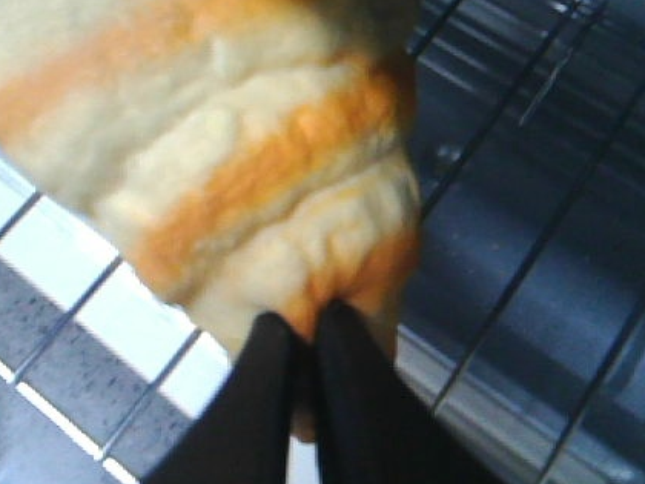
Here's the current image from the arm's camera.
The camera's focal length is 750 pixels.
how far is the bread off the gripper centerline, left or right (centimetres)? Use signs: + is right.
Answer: -1.8
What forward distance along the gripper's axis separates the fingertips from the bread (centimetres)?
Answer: 1.4
